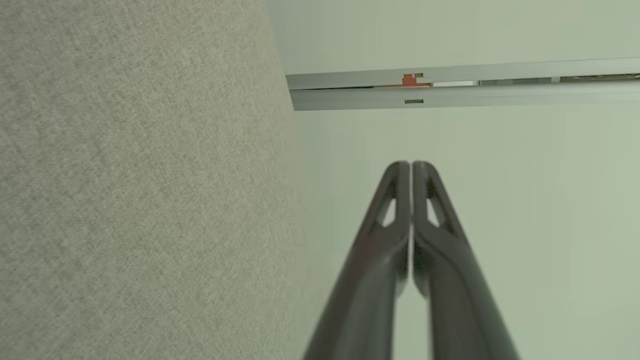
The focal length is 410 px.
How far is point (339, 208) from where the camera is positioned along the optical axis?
913 mm

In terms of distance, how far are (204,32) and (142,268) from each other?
14.7 cm

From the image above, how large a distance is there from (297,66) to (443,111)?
0.913 feet

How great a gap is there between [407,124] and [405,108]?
1.31 inches

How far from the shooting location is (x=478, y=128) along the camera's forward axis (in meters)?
0.726

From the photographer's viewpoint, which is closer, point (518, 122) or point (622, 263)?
point (518, 122)

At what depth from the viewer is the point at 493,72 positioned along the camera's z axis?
0.656 meters

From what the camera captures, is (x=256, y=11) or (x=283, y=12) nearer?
(x=256, y=11)

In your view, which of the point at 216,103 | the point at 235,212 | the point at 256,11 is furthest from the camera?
the point at 256,11

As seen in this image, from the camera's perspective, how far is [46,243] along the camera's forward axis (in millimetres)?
175

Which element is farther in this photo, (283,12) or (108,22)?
(283,12)

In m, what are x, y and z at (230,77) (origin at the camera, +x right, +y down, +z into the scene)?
(-0.062, -0.074, 0.300)

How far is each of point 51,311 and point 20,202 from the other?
0.147ft

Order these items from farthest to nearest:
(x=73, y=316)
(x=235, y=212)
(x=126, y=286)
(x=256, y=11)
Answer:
(x=256, y=11) → (x=235, y=212) → (x=126, y=286) → (x=73, y=316)

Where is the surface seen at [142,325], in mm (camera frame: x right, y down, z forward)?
(-86, 72, 223)

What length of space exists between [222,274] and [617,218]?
837mm

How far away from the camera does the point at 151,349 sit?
230mm

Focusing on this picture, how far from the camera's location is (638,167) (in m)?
0.688

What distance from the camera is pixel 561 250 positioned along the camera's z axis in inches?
33.19

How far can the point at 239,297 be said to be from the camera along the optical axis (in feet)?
1.025

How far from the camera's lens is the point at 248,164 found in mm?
327

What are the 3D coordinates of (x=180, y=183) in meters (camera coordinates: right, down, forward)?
(-0.077, 0.001, 0.247)

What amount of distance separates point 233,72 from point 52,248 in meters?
0.170
